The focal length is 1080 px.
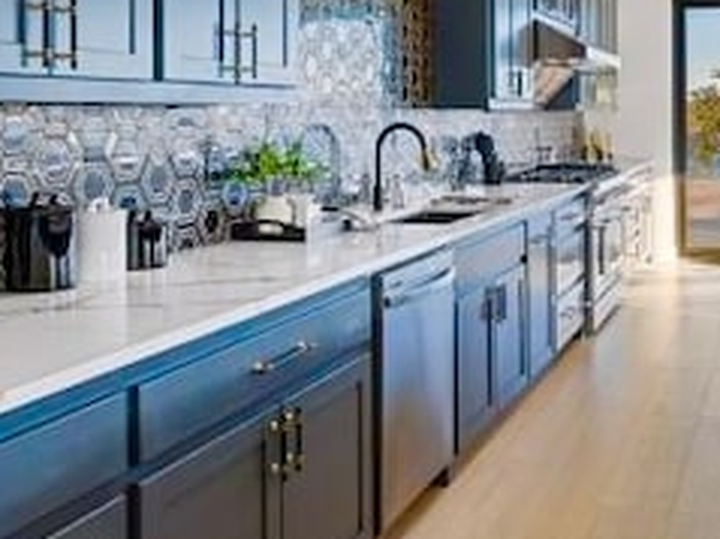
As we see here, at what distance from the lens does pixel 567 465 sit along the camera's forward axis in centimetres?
390

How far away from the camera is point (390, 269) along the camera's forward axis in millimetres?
2999

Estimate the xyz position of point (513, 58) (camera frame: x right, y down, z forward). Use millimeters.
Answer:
(796, -1094, 5474)

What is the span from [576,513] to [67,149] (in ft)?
6.18

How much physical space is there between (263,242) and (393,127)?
1228 mm

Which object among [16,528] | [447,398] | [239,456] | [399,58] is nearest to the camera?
[16,528]

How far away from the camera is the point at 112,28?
239 centimetres

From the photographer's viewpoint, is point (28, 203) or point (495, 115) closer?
point (28, 203)

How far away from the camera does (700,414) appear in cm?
441

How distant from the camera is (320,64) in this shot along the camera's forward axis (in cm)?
405

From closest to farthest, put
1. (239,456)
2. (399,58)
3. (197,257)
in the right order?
1. (239,456)
2. (197,257)
3. (399,58)

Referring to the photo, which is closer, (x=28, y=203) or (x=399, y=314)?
(x=28, y=203)

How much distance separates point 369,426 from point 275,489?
55 centimetres

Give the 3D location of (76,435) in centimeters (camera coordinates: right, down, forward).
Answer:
(-43, 25, 181)

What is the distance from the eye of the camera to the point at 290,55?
10.2ft

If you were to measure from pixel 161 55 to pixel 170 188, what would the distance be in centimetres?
67

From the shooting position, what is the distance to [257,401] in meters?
2.35

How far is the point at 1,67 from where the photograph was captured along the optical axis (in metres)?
2.08

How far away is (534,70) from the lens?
19.4 feet

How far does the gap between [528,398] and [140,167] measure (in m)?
2.38

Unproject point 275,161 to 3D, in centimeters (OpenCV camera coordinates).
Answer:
(-24, -34, 336)

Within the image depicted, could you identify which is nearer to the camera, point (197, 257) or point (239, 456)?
point (239, 456)

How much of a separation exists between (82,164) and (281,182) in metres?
0.89
